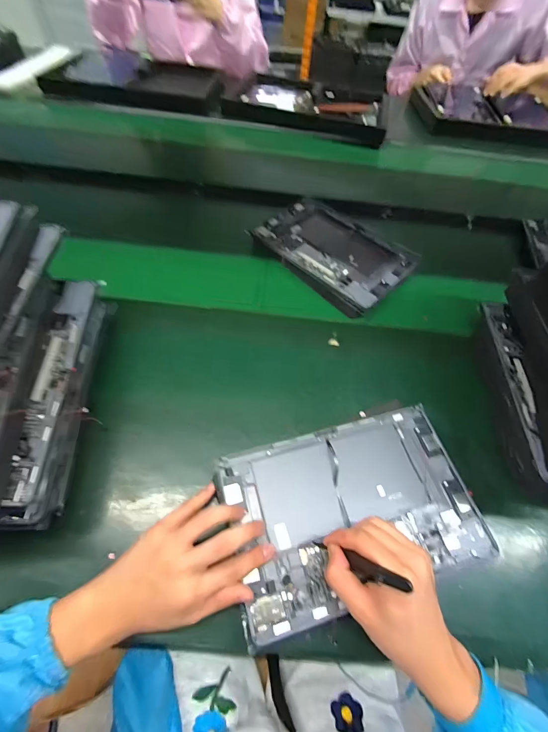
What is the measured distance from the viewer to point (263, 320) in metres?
0.50

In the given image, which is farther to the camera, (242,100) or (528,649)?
(242,100)

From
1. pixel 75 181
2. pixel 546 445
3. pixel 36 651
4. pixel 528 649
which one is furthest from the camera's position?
pixel 75 181

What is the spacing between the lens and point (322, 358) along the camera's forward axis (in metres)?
0.47

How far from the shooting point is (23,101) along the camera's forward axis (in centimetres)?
85.4

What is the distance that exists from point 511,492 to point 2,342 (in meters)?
0.55

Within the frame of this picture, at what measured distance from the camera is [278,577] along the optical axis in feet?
1.01

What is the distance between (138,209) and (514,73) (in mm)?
1102

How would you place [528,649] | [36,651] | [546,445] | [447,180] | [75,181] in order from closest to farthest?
[36,651], [528,649], [546,445], [75,181], [447,180]

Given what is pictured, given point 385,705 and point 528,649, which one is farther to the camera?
point 385,705

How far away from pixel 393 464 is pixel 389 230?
0.53 meters

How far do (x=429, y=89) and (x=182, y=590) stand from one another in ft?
4.57

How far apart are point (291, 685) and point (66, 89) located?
140.0 centimetres

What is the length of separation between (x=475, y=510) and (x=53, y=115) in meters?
1.30

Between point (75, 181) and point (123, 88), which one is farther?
point (123, 88)

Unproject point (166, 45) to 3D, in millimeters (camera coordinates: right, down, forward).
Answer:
(-346, -1030, 1051)

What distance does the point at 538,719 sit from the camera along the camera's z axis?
246mm

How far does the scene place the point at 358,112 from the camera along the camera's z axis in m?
0.90

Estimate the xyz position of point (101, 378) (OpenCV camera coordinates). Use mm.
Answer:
(-211, 15, 399)

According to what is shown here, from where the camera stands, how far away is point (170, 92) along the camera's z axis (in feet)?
3.34

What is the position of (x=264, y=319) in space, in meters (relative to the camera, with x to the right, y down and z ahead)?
(-0.014, -0.070, 0.496)

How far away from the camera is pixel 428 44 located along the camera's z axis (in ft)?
3.54

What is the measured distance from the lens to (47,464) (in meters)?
0.30
